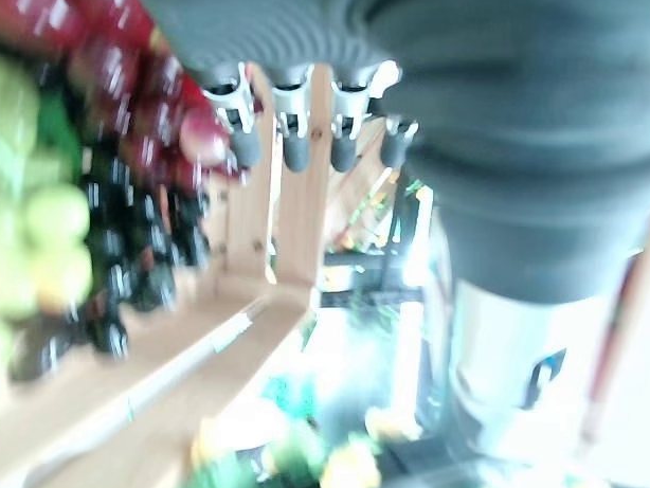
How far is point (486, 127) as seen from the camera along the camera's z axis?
6.7 cm

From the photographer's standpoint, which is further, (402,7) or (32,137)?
(32,137)

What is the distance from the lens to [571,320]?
0.092m

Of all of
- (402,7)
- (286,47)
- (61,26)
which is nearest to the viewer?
(402,7)

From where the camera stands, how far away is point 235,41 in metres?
0.090

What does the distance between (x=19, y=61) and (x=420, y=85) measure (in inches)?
5.82

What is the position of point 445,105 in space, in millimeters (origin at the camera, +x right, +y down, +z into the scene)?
(25, -29, 71)

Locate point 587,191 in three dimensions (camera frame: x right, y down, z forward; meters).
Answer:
(0.052, -0.010, 0.066)

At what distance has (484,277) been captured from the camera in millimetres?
94

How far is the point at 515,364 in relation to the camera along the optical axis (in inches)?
4.10

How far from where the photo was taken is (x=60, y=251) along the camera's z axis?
13.2 cm

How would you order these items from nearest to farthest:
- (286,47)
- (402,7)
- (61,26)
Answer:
(402,7) < (286,47) < (61,26)

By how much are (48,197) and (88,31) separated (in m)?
0.070

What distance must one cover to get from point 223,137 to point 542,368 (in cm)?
16.5

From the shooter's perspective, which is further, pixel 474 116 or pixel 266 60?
pixel 266 60

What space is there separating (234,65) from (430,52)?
0.234ft

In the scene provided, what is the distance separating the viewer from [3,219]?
11.9 centimetres

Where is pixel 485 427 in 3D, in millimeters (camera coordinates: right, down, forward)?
(63, 72, 126)

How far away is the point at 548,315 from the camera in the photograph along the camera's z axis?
91mm

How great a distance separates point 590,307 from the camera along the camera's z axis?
9.0 cm

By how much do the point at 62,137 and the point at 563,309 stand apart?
0.195 m

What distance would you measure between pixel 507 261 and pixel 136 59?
0.173m

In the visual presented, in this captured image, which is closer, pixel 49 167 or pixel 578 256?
pixel 578 256
